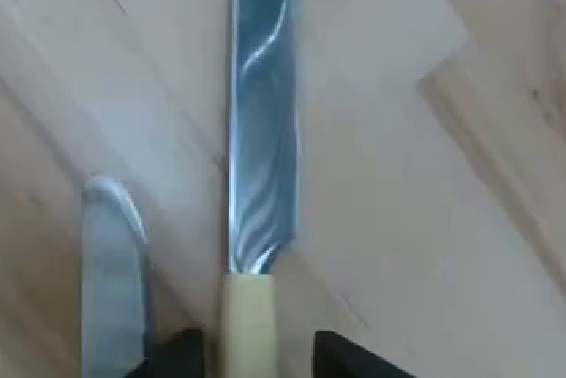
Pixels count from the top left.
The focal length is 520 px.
Lining up the fingers on the blade at [261, 127] means moving them 1 mm to the left and 45 mm up.
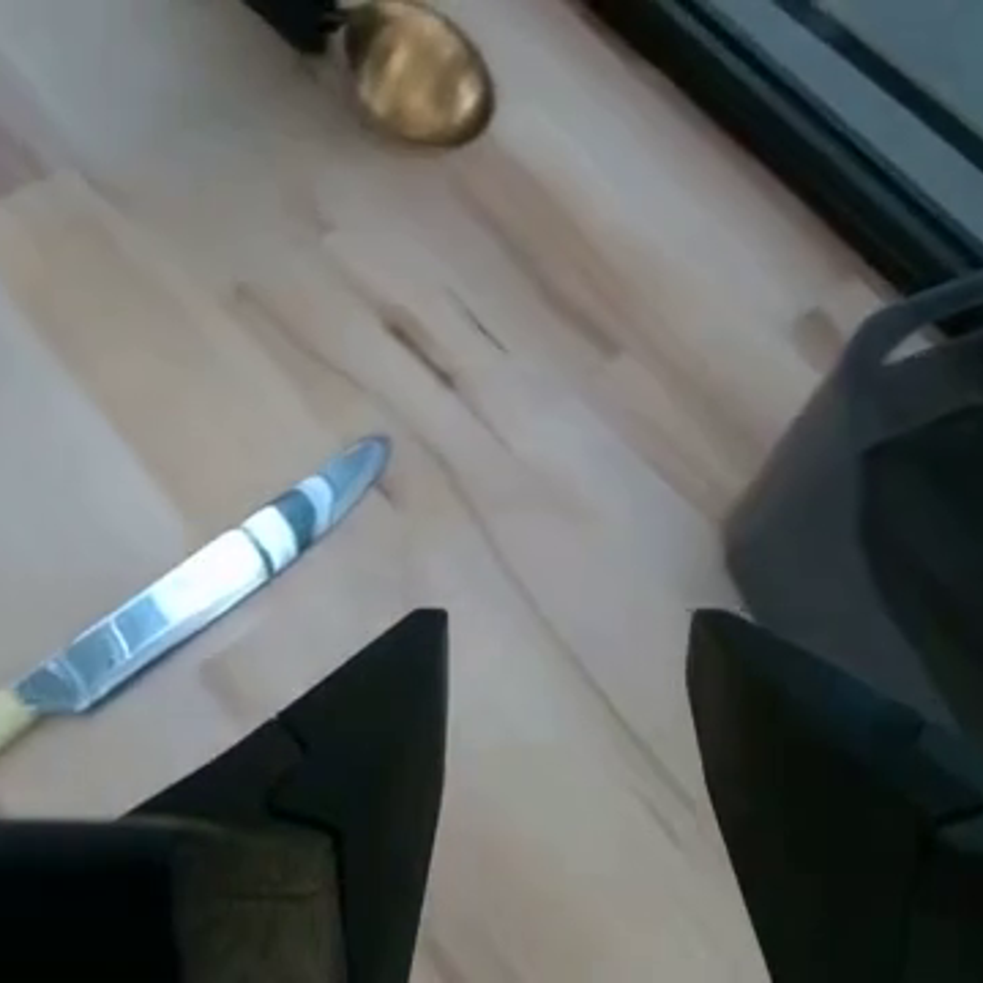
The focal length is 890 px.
Lining up the fingers on the gold spoon means moving them 36 mm to the left and 81 mm up.
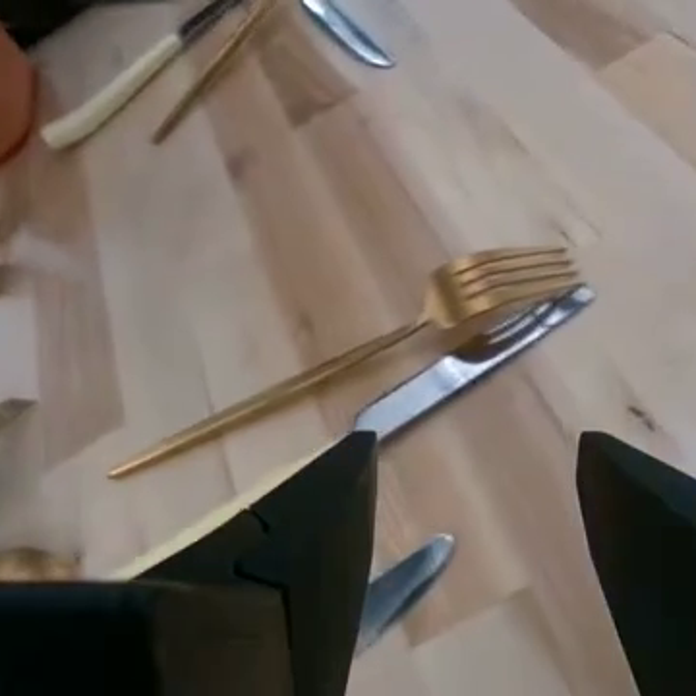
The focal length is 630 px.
Lining up the fingers on the pale knife handle at [86, 118] means moving them 237 mm to the left and 54 mm up.
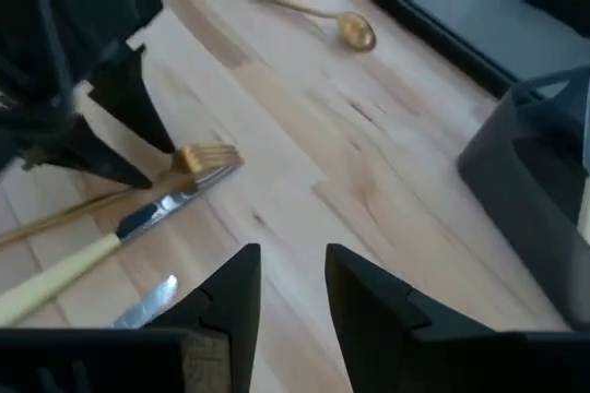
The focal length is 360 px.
Lining up the fingers on the knife at [10, 307] means moving them 173 mm to the left and 89 mm down.
